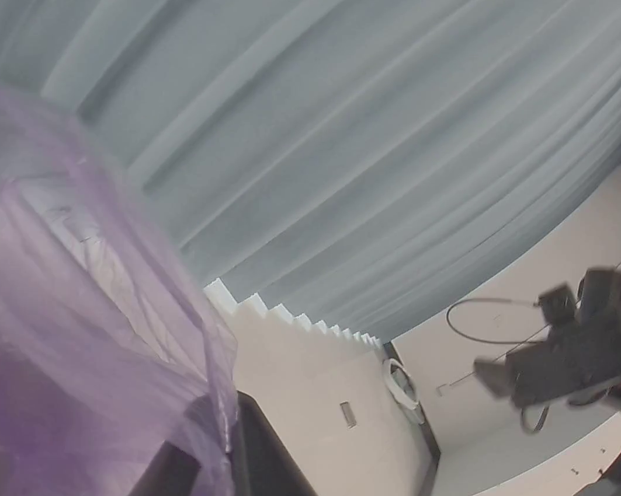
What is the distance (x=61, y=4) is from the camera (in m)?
0.235

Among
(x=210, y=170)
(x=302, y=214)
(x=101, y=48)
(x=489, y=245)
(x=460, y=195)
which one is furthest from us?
(x=489, y=245)

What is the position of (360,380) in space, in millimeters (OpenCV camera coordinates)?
(314, 757, 1725)

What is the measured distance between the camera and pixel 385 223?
105.5cm

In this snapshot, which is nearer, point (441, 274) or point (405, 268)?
point (405, 268)

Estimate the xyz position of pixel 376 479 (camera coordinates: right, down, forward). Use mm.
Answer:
(365, 1034, 1216)

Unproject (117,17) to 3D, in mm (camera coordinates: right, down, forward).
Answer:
(-224, -305, 272)

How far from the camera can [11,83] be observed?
0.842ft

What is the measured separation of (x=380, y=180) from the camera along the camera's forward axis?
2.809ft

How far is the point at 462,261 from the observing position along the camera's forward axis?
177.1cm

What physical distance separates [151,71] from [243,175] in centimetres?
26.6

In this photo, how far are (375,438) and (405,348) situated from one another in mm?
1291

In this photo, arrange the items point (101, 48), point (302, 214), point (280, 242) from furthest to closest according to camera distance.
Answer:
point (280, 242), point (302, 214), point (101, 48)

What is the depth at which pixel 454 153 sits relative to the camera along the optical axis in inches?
33.33

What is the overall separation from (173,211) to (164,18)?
1.271 feet

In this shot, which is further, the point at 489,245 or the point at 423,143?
the point at 489,245

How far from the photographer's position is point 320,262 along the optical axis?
1.091 meters

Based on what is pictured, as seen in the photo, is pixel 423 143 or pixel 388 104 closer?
pixel 388 104

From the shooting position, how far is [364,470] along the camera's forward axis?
116.5 cm

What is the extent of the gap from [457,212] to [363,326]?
1.011 m

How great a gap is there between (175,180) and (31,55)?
0.366 meters

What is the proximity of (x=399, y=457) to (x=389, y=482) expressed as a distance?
326 millimetres

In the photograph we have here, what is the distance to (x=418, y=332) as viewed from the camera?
2652mm
